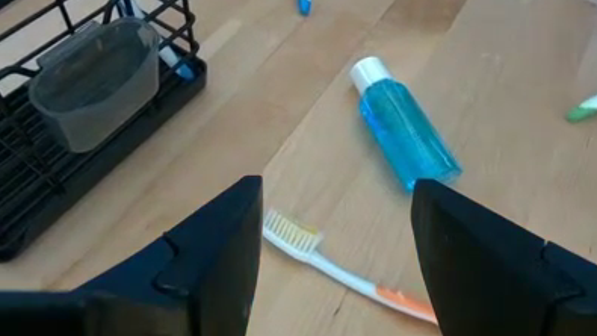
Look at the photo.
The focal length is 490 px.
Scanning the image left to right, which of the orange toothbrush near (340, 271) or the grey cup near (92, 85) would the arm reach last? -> The orange toothbrush.
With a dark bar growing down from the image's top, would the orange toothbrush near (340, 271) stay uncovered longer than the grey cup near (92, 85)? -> Yes.
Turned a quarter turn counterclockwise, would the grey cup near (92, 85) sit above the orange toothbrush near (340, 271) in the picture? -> No.
